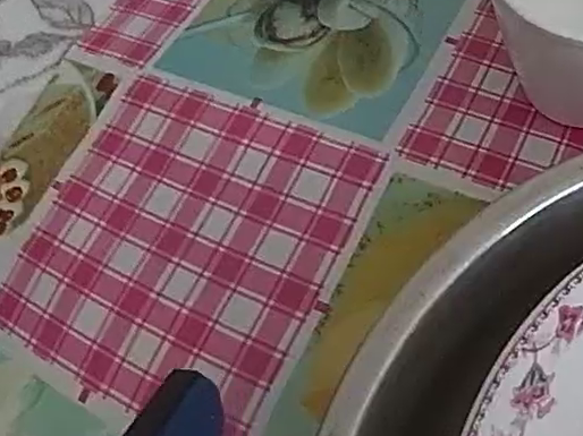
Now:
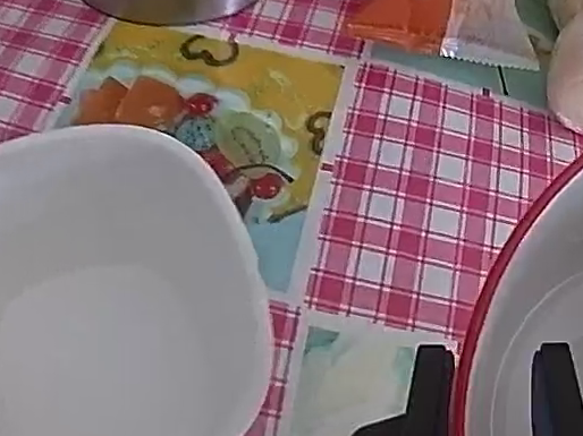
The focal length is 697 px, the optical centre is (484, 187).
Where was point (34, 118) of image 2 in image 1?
out of view
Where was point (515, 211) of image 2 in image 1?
out of view
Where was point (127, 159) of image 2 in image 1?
out of view
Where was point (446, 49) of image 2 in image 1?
out of view
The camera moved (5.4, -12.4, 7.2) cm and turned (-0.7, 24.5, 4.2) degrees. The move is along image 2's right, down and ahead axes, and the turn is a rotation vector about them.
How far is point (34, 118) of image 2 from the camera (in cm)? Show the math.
Match in image 1: out of view, so can't triangulate
Depth by eye ≈ 24.2 cm
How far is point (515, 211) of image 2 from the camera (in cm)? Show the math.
Match in image 1: out of view, so can't triangulate
Depth by eye ≈ 29.7 cm
